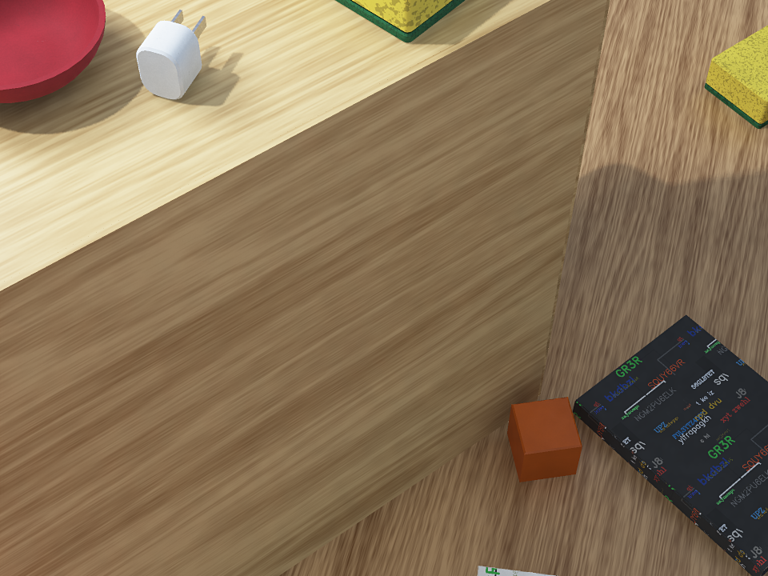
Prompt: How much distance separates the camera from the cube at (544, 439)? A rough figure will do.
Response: About 0.99 metres

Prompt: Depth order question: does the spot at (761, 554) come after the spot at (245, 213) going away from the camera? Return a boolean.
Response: True

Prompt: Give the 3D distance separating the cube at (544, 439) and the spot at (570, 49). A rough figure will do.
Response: About 0.35 metres

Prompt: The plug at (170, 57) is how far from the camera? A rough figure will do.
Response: About 0.62 metres

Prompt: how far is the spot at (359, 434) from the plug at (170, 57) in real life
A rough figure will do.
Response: About 0.35 metres

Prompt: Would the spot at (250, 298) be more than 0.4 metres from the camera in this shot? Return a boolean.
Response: True

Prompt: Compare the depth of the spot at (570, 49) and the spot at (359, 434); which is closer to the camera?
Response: The spot at (570, 49)

